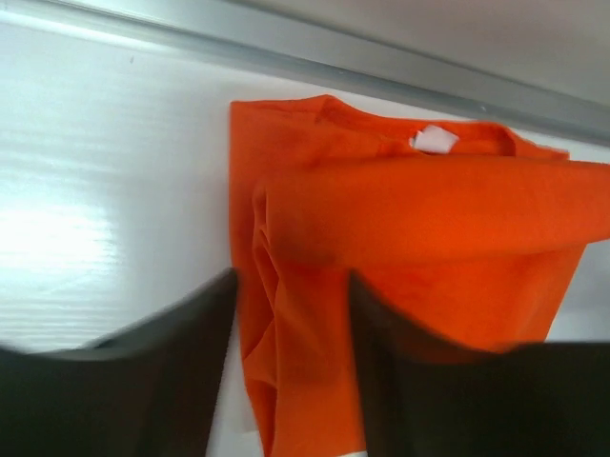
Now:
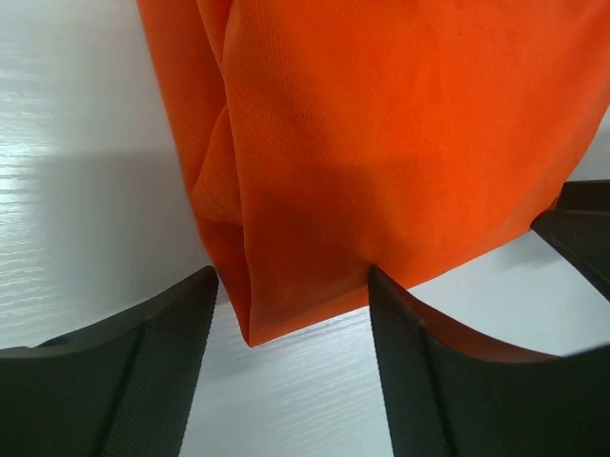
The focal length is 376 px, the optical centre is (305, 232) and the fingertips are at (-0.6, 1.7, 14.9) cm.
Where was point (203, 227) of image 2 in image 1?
[249, 383]
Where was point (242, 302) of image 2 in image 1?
[264, 438]
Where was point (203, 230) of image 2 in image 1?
[248, 385]
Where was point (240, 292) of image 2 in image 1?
[264, 431]
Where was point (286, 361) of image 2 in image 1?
out of view
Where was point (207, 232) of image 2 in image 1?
[251, 387]
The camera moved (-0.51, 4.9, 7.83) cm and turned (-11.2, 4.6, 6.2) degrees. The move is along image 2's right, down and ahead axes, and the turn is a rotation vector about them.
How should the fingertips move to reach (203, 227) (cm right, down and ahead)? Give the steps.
Same point in image 1: (249, 383)
Lens distortion: small
With the camera's turn undone = (249, 383) rotated by (11.2, -4.6, -6.2) degrees = (234, 311)
Shift in y = 311 - 227 = 84 px
Pixels from centre = 311 - 232 = 79 px
Depth = (focal length · move down - pixels from centre · move ahead) / shift = (376 · 4.9 - 79 · 7.83) / 84 = (1842.4 - 618.57) / 84 = 1223.83 / 84 = 14.6 cm
Right of the camera = (x - centre x) · depth / focal length = (203 - 305) · 14.6 / 376 = -4.0 cm
Down from the camera = (y - centre y) · depth / focal length = (227 - 232) · 14.6 / 376 = -0.2 cm
Offset = (right, down, depth) - fingertips = (-4.0, -0.2, 14.6) - (-0.6, 1.7, 14.9) = (-3.4, -1.9, -0.3) cm
Between the fingers? maybe
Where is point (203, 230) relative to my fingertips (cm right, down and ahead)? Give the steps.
Same point in image 1: (248, 385)
Lens distortion: small
With the camera's turn undone = (248, 385) rotated by (11.2, -4.6, -6.2) degrees = (233, 313)
Shift in y = 313 - 230 = 83 px
Pixels from centre = 313 - 232 = 81 px
Depth = (focal length · move down - pixels from centre · move ahead) / shift = (376 · 4.9 - 81 · 7.83) / 83 = (1842.4 - 634.23) / 83 = 1208.17 / 83 = 14.6 cm
Right of the camera = (x - centre x) · depth / focal length = (203 - 305) · 14.6 / 376 = -4.0 cm
Down from the camera = (y - centre y) · depth / focal length = (230 - 232) · 14.6 / 376 = -0.1 cm
Offset = (right, down, depth) - fingertips = (-4.0, -0.1, 14.6) - (-0.6, 1.7, 14.9) = (-3.4, -1.8, -0.3) cm
Between the fingers? maybe
